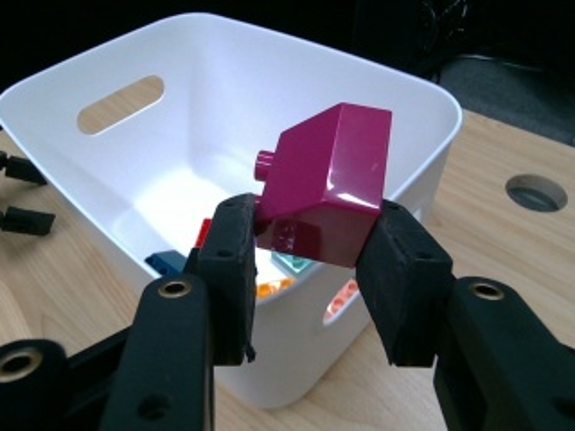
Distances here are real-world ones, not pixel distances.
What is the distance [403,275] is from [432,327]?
0.01 m

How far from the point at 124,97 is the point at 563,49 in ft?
5.04

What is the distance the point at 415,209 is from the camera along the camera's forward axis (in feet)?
0.66

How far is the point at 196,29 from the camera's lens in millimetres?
327

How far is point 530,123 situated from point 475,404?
1663 mm

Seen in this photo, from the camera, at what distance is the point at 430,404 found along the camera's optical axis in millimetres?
244

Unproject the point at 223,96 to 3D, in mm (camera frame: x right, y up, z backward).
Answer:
(-60, 112, -363)

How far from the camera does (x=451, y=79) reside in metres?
1.67

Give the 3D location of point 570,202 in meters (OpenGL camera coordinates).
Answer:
(0.248, 0.012, -0.347)

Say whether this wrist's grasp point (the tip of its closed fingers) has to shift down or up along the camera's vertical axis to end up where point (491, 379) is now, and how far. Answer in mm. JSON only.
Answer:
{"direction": "down", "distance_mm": 17}

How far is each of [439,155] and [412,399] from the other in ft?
0.52

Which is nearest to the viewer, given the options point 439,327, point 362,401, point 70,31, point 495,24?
point 439,327

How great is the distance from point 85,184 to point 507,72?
184.8cm

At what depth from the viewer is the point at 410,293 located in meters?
0.07

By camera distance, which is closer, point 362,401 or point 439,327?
point 439,327

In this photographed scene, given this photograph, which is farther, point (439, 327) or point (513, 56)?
point (513, 56)

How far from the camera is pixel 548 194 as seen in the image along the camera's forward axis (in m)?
0.37

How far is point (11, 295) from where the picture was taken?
32.2 centimetres

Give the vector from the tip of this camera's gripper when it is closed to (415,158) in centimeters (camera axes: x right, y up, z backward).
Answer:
(7.6, 4.2, -13.8)

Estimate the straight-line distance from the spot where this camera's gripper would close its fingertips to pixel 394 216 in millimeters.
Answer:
29

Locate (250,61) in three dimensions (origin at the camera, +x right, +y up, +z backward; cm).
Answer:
(-3.0, 12.5, -31.6)

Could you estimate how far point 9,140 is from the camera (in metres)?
0.48

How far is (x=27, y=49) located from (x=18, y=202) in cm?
38.1

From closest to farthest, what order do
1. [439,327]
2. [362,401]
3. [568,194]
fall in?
[439,327] < [362,401] < [568,194]

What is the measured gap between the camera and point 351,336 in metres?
0.25

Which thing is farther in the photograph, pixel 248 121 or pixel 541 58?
pixel 541 58

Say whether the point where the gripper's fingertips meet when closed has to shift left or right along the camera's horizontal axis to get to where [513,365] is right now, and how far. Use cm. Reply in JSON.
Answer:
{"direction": "right", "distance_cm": 2.5}
